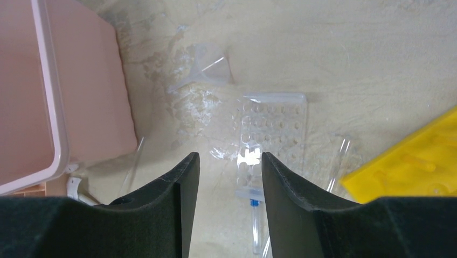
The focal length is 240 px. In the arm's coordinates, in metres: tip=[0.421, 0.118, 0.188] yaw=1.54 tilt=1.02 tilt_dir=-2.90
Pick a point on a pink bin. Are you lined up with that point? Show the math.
Pink bin: pixel (67, 123)
Spot straight below the gripper: (285, 152)
Error right in the image ≈ -0.236 m
Error up in the image ≈ 0.036 m
Image right, in the arm's axes = (cos(yaw), sin(yaw)) = (cos(1.54), sin(1.54)) = (0.031, 1.000)
Image up, in the arm's axes = (-sin(yaw), cos(yaw)) = (-1.000, 0.031)
Move = error right × image right + error up × image up = -0.236 × (0.031, 1.000) + 0.036 × (-1.000, 0.031) = (-0.043, -0.235) m
Target = tip + move = (0.421, 0.118) + (-0.043, -0.235) = (0.378, -0.117) m
Length of the move = √((-0.043)² + (-0.235)²) = 0.239 m
Lined up (within 0.02 m)? 0.239 ≥ 0.02, so no
